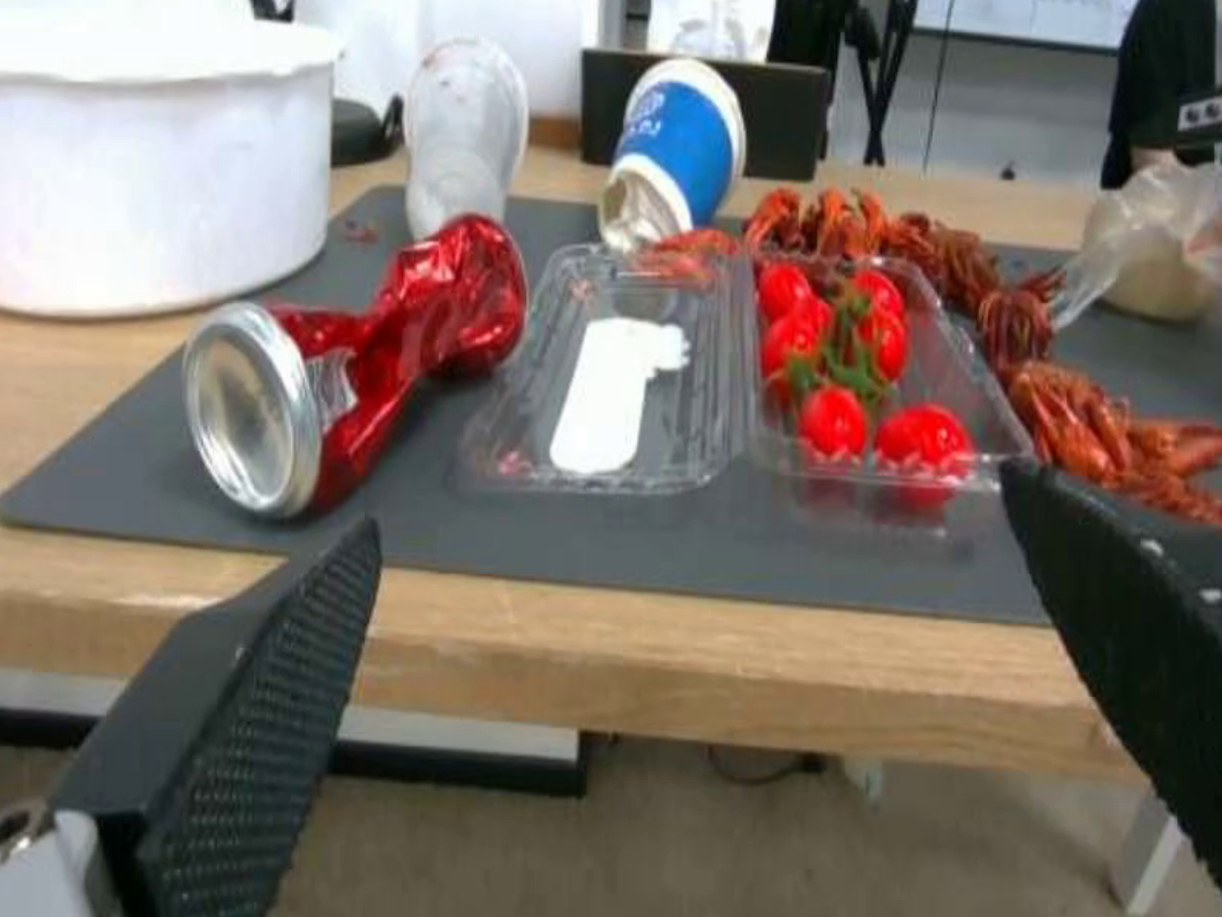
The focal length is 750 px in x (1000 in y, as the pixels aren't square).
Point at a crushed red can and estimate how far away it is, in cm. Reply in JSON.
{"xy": [293, 390], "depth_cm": 23.7}
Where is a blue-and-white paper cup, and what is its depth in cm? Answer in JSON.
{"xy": [682, 143], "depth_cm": 48.0}
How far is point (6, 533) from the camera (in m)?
0.260
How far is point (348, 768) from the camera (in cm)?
116.1
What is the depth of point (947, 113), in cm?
264.3
